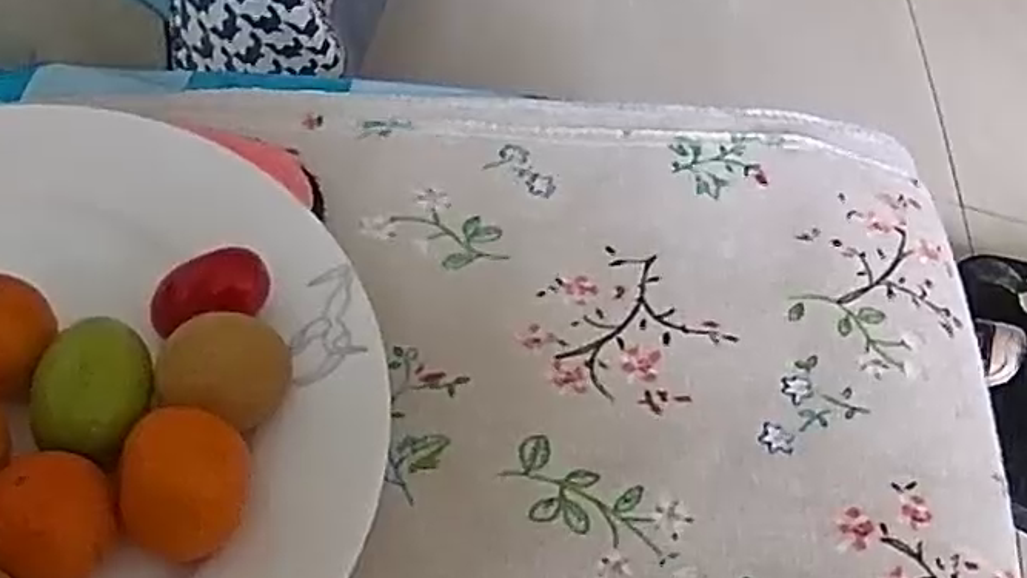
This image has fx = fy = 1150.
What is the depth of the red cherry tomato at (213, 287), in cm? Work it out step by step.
Actual span ≈ 2.9 cm
Opposite edges: (151, 303), (267, 274)
Span in pixels = √((267 - 151)² + (303 - 274)²) = 120 px
Depth = focal length × actual span / span in pixels = 1150 × 2.9 / 120 = 27.8 cm
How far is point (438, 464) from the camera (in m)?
0.271
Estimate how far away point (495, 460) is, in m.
0.273
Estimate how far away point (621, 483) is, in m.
0.270
